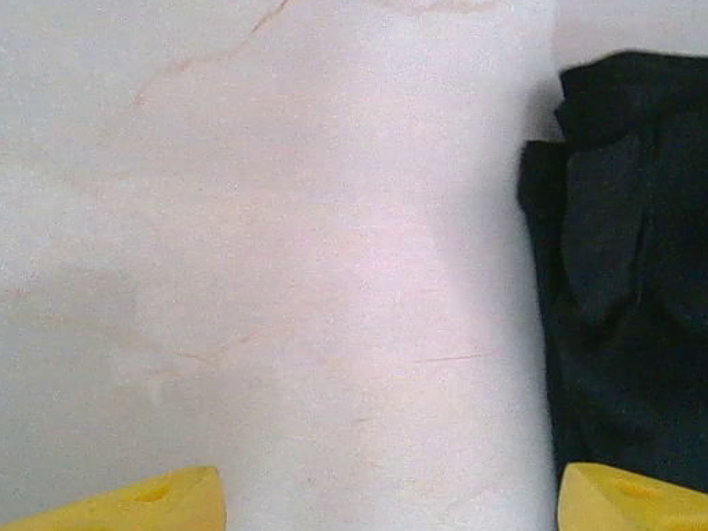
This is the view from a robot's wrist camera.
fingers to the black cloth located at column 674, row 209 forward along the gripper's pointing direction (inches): 4.3
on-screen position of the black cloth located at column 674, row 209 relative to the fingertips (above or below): above
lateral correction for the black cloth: right
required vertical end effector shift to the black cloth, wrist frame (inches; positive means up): +0.7
